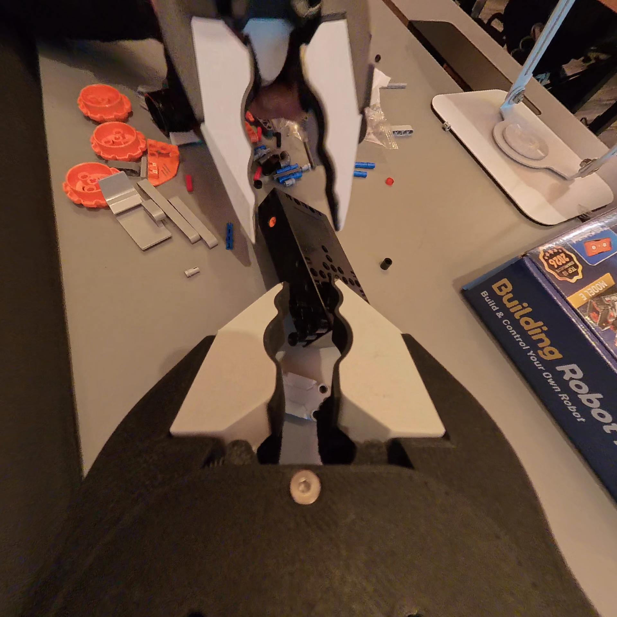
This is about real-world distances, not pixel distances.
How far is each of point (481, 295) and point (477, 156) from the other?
8.18 inches

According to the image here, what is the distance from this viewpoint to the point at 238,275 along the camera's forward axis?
7.81 inches

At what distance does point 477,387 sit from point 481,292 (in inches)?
2.92

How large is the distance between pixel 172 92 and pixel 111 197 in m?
0.114

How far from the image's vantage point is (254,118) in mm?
261

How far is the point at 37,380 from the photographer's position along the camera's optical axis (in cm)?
13.7

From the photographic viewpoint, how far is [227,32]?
0.399 ft

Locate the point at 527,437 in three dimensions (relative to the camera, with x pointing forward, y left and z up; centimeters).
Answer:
(18.7, -15.9, -9.4)

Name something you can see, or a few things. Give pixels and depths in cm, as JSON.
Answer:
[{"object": "grey table", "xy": [134, 334], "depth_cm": 16.9}, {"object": "dark dimpled mat", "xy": [20, 267], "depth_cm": 15.6}]

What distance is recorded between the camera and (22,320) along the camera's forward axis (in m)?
0.145

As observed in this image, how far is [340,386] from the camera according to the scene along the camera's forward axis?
0.074 m

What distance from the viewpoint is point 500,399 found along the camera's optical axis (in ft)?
0.640

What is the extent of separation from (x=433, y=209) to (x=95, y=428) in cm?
32.3

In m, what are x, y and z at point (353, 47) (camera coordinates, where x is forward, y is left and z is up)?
(0.134, -0.023, 0.135)

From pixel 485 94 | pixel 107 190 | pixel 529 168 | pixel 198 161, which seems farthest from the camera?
pixel 485 94

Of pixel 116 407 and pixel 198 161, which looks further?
pixel 198 161

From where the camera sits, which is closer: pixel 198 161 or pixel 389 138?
pixel 198 161

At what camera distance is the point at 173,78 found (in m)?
0.228
